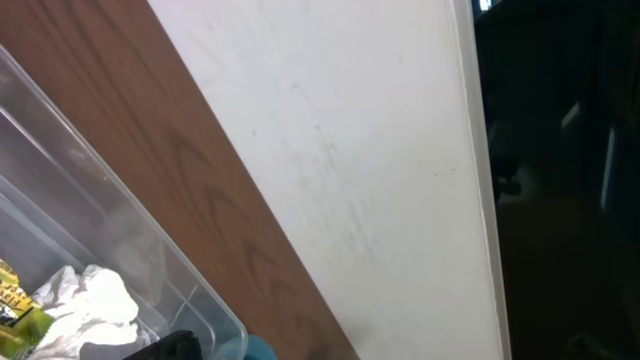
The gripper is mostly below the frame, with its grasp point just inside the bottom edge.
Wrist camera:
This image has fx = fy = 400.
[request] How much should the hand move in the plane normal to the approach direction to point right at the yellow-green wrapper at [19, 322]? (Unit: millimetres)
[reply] 255 millimetres to the left / 120 millimetres down
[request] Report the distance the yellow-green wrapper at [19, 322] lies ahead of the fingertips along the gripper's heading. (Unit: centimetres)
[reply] 14.5 centimetres
